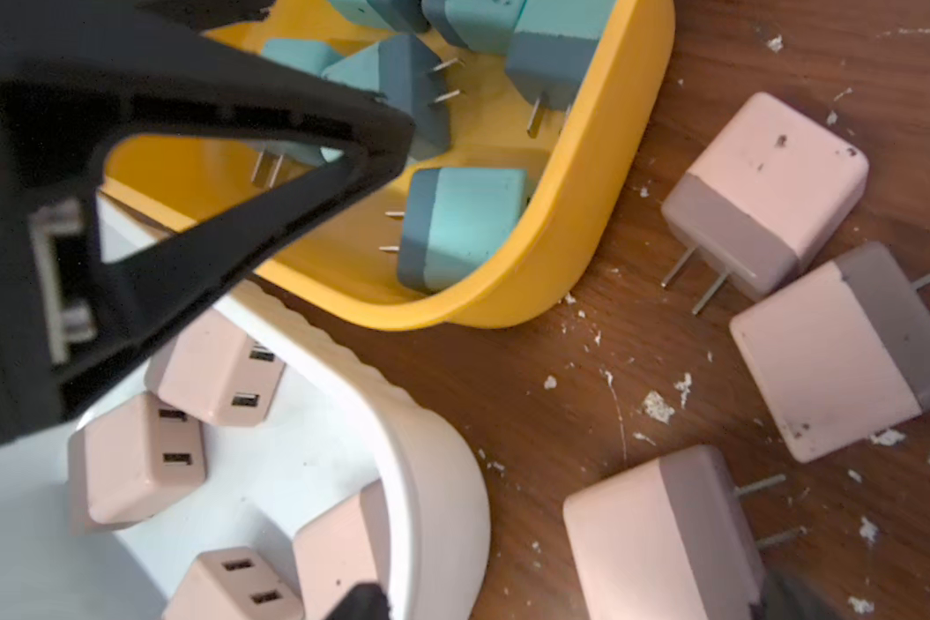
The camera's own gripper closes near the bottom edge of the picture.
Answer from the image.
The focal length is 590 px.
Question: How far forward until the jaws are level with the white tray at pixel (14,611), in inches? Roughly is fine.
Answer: 4 in

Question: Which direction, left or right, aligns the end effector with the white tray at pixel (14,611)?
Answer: Left

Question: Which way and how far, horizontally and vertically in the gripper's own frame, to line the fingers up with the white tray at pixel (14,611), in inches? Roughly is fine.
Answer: 8 in to the left, 5 in down

